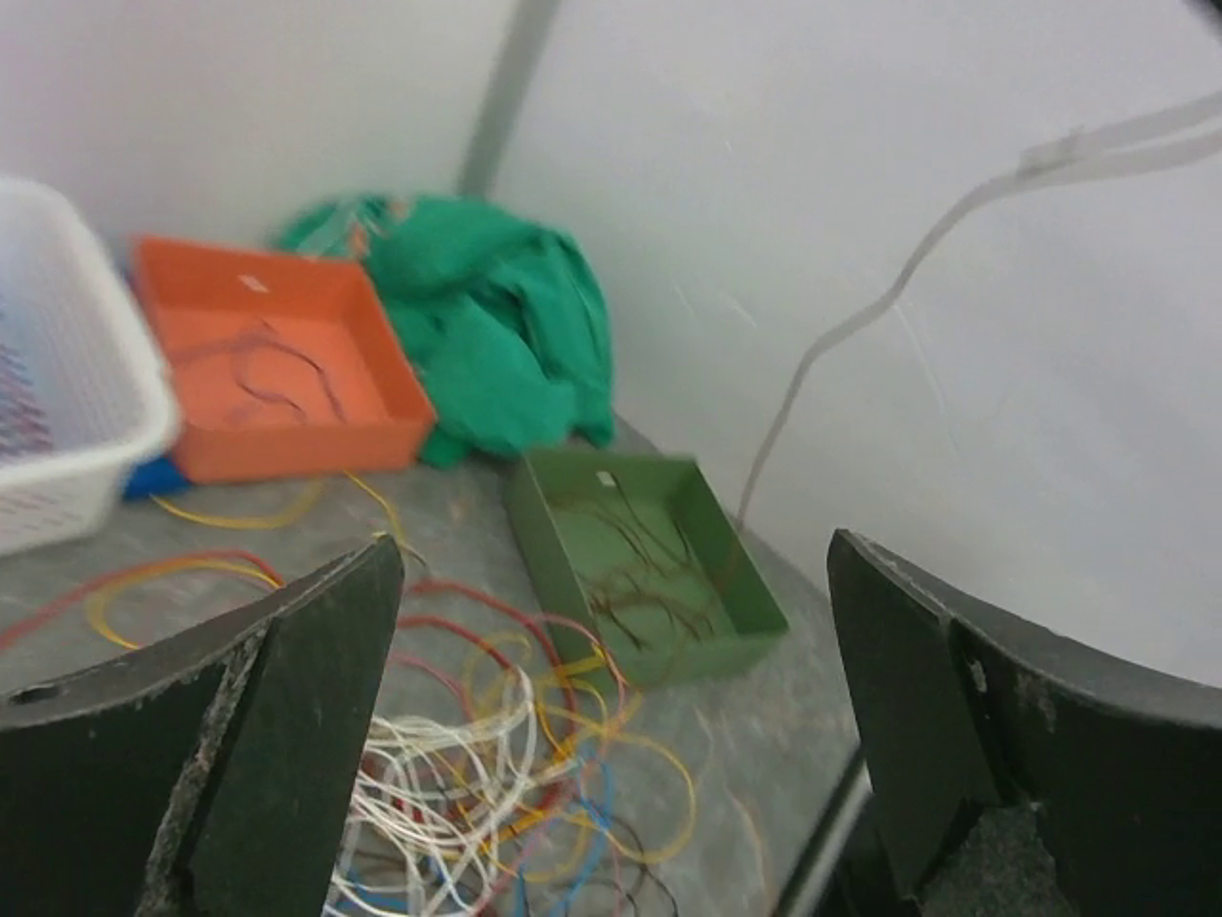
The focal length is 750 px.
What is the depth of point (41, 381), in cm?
49.1
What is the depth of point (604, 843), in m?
0.468
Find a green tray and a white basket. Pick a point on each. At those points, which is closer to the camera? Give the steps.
Green tray: at (583, 505), depth ~ 68.7 cm
White basket: at (86, 400), depth ~ 44.9 cm
Comparison: 44.9 < 68.7
Answer: white basket
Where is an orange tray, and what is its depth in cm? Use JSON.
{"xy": [294, 381], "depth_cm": 63.1}
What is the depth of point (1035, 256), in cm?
60.7
